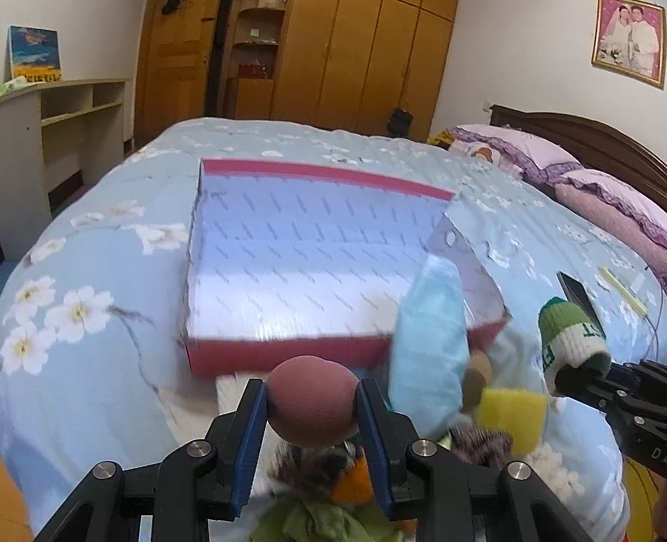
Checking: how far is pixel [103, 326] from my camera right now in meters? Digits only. 0.203
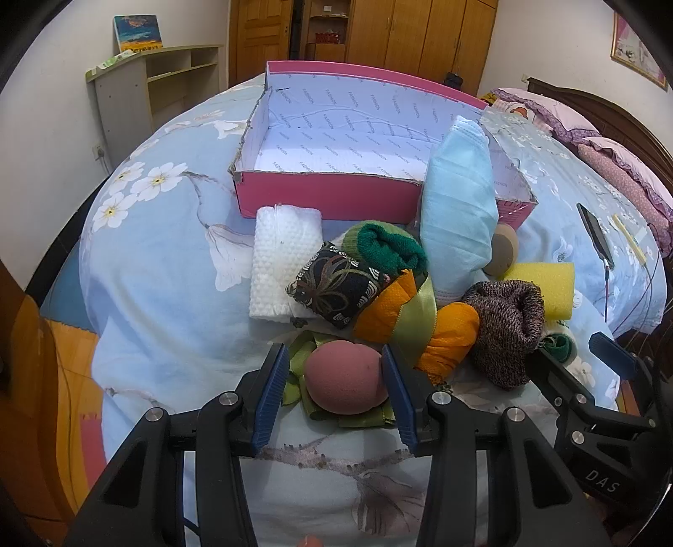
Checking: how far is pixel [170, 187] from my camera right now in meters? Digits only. 0.199
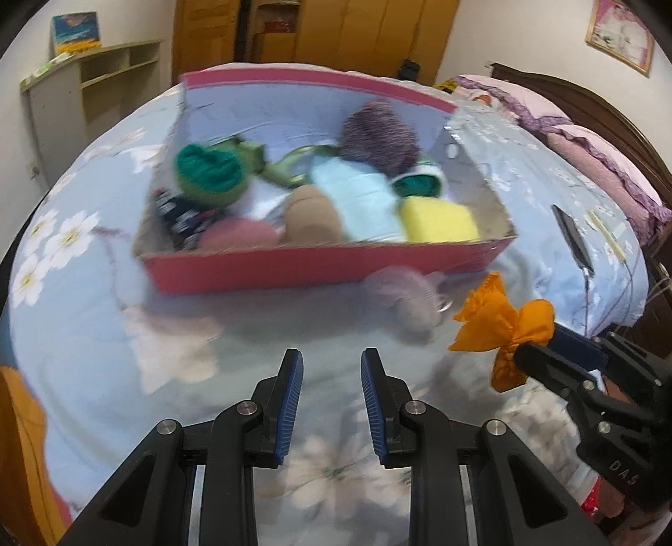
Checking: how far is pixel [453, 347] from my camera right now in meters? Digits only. 0.137
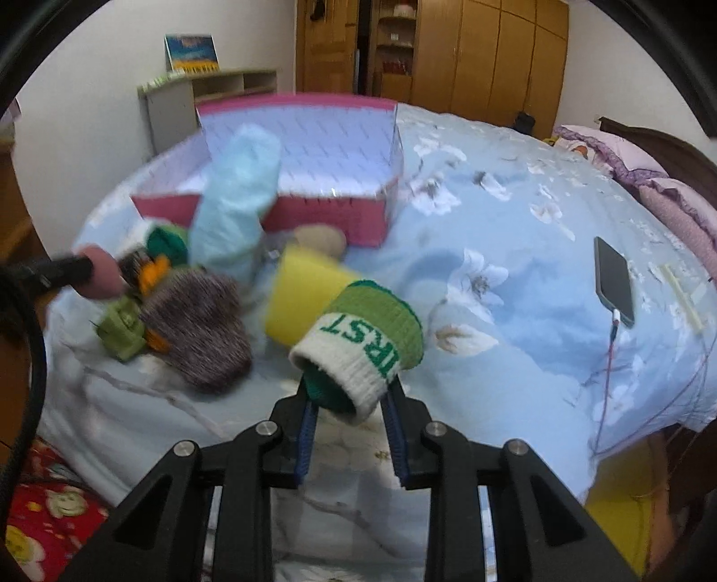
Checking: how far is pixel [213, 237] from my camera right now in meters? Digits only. 0.175
